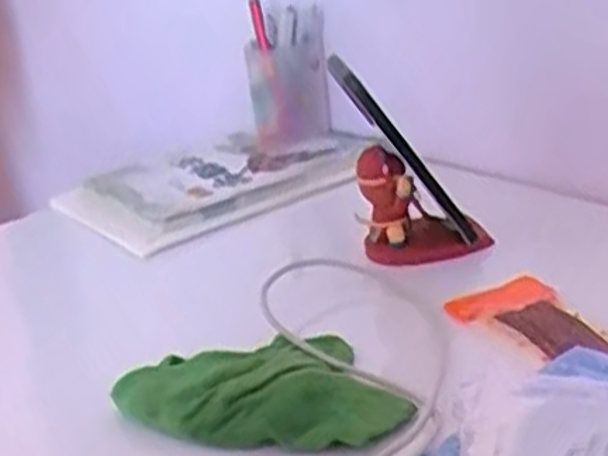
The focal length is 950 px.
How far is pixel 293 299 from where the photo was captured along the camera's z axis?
2.134 feet

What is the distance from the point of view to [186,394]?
52.6 centimetres

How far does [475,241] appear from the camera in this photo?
687mm

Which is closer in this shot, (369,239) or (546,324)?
(546,324)

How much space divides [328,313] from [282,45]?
371 mm

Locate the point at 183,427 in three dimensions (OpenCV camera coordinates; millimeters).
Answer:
(-65, 108, 519)

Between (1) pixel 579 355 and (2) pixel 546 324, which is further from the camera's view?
(2) pixel 546 324

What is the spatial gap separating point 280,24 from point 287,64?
4.1 cm

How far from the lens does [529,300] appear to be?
2.008 ft

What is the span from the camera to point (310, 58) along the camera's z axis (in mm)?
942

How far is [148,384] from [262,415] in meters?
0.072

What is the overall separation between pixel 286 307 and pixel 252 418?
0.153 metres

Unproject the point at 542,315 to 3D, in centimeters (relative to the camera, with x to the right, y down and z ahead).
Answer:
(15.0, 5.5, 59.7)

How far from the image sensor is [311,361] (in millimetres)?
526

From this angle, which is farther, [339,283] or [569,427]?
[339,283]

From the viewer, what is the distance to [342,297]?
692 mm

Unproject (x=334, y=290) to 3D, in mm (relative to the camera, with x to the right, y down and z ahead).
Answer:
(22, 45, 681)

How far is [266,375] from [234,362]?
20mm

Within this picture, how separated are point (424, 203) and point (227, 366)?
227mm

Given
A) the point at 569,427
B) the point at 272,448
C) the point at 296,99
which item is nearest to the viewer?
the point at 569,427

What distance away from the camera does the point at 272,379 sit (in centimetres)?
52.1

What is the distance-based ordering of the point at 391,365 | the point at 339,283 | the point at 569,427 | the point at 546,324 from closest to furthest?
1. the point at 569,427
2. the point at 546,324
3. the point at 339,283
4. the point at 391,365

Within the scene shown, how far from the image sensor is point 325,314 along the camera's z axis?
0.687 metres
